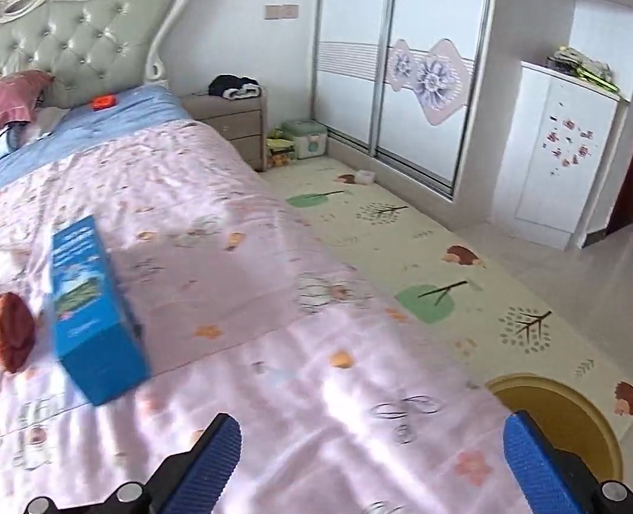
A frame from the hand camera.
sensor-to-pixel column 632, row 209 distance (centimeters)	158.6
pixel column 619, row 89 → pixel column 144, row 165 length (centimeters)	153.1
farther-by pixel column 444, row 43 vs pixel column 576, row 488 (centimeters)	113.9
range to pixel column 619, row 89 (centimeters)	93.4
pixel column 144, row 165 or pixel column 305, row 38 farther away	pixel column 305, row 38
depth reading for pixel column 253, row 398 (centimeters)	18.7
